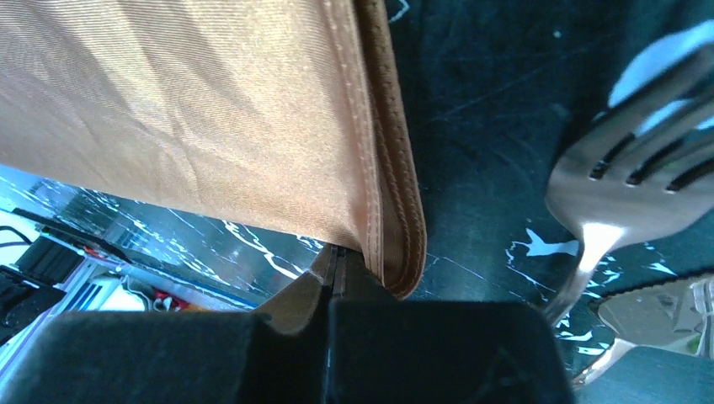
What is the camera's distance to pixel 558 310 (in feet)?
0.354

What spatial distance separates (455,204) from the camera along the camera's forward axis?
0.097 m

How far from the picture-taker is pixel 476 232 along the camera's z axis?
105 mm

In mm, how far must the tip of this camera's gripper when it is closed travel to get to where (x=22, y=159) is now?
219

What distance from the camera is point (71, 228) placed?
47.9cm

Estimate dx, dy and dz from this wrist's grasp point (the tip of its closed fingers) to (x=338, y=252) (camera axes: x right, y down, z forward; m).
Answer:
(0.001, -0.001, -0.023)

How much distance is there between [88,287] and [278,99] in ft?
3.187

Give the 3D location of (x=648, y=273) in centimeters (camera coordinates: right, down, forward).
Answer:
(7.4, 1.7, 9.2)

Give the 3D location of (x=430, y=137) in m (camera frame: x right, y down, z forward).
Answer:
(0.016, -0.015, 0.080)

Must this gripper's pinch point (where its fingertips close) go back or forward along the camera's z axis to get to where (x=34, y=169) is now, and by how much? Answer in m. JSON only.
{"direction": "forward", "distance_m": 0.082}

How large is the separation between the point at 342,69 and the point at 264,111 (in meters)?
0.031

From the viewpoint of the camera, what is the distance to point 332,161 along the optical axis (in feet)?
0.323

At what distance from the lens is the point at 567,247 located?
0.311 feet

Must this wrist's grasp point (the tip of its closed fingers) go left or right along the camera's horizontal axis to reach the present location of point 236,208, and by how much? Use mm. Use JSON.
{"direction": "left", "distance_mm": 44}

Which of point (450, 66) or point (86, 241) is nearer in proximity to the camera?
point (450, 66)

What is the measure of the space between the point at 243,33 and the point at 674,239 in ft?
0.329

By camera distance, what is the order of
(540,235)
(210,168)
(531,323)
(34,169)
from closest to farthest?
(531,323) → (540,235) → (210,168) → (34,169)

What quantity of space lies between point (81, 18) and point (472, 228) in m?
0.114

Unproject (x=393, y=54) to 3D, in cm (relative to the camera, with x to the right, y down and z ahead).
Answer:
(0.6, -2.7, 6.5)

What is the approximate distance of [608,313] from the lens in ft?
0.375

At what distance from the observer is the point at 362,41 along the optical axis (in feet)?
0.208

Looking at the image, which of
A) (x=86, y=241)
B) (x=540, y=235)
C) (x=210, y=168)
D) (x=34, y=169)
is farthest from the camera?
(x=86, y=241)

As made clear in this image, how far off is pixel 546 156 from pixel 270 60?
0.194 feet

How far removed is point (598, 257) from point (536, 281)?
1.41 inches

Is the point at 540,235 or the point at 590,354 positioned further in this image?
the point at 590,354

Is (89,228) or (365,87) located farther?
(89,228)

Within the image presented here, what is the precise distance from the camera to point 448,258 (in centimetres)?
12.7
